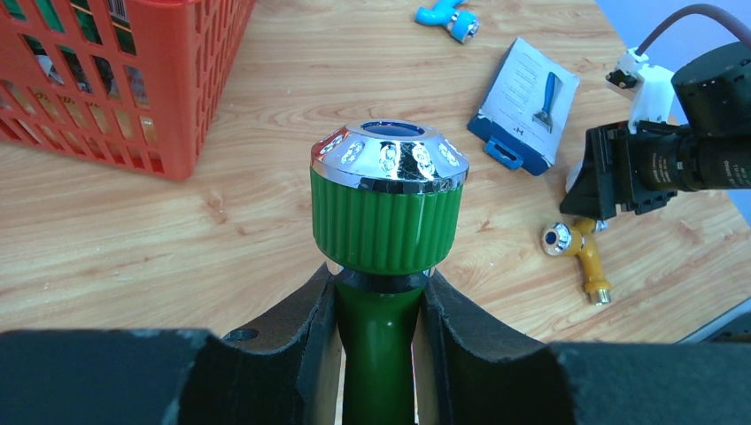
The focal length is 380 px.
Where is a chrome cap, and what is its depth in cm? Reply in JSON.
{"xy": [382, 155], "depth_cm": 7.9}
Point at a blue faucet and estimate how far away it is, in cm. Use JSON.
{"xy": [460, 21], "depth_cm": 53.2}
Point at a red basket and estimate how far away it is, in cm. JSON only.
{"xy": [126, 119], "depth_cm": 24.8}
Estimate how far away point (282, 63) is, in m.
0.434
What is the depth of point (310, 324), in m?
0.081
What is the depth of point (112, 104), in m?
0.229
